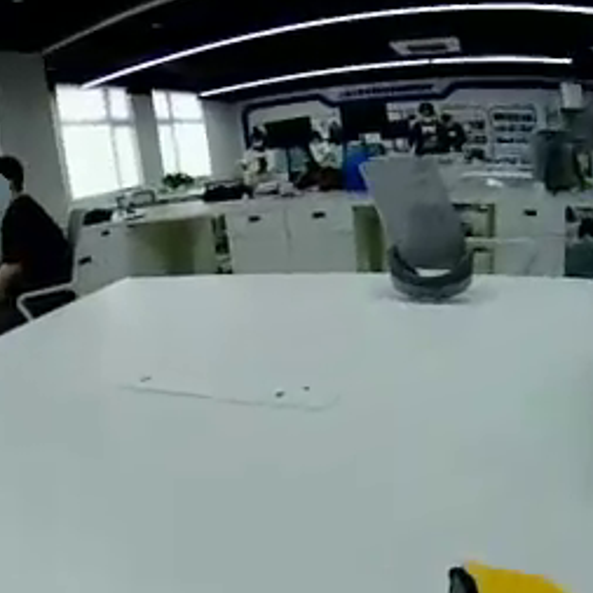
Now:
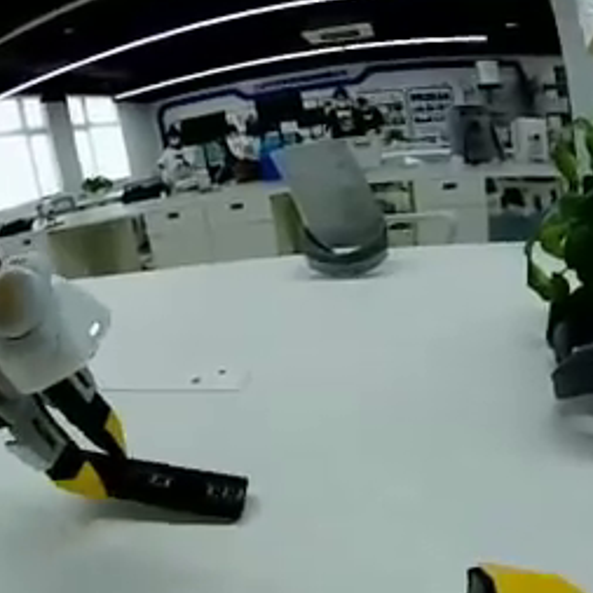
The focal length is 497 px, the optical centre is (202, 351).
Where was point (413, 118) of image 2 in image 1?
[495, 138]
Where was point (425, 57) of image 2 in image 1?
[510, 76]
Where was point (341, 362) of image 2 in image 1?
[421, 389]
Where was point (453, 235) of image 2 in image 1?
[531, 264]
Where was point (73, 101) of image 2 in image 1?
[159, 96]
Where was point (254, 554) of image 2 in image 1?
[327, 578]
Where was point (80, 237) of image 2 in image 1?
[159, 232]
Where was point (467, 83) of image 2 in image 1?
[551, 106]
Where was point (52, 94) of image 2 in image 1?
[138, 87]
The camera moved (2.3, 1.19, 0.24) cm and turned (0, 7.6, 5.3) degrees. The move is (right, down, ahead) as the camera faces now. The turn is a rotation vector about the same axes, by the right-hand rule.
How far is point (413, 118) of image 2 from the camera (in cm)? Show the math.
In image 1: (495, 138)
Lens distortion: too large to triangulate
Estimated depth ≈ 440.6 cm
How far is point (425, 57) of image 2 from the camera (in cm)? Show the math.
In image 1: (510, 76)
Lens distortion: too large to triangulate
Estimated depth ≈ 422.6 cm
